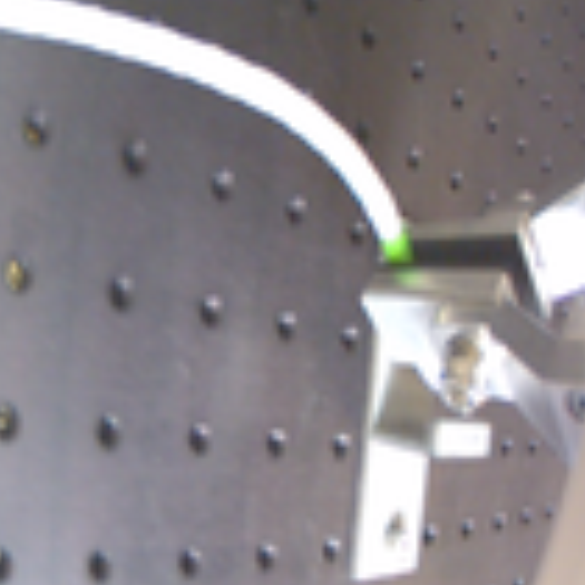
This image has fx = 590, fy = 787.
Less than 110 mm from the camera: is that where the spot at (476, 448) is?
No.
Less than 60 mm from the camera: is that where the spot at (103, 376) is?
No.
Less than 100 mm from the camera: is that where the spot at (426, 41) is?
No.
